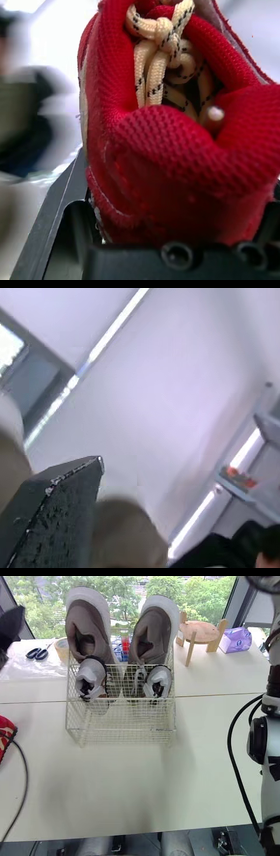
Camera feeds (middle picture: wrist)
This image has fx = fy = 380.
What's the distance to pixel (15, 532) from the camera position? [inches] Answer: It's about 2.6 inches away.
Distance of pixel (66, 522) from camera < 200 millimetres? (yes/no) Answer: Yes
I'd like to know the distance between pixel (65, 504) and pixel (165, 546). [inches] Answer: They're about 7.8 inches apart.
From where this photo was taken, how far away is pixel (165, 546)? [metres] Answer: About 0.265 metres.
